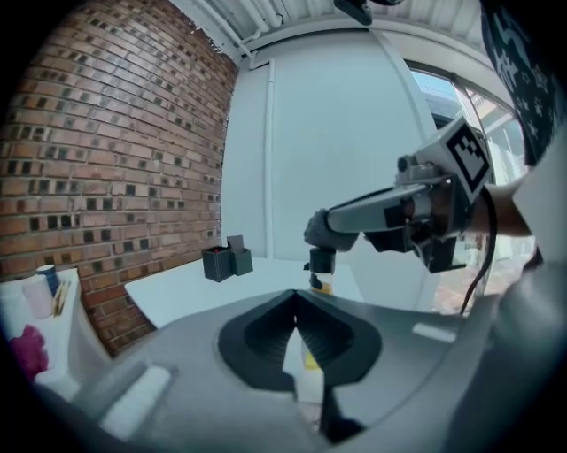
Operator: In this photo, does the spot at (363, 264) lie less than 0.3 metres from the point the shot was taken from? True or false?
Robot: False.
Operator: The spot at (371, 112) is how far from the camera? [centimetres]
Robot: 52.2 centimetres.
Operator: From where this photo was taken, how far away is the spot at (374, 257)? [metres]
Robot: 0.585 metres.
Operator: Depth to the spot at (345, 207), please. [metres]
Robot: 0.124 metres.
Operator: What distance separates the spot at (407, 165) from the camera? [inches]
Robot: 4.7 inches.
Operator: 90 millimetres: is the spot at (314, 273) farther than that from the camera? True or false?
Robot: True.
